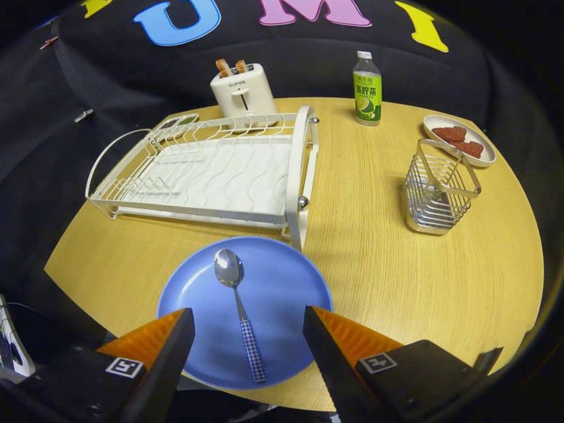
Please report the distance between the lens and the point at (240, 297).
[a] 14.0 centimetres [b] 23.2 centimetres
b
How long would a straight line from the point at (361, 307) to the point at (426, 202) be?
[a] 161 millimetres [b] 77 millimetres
a
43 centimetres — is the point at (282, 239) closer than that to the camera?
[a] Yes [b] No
a
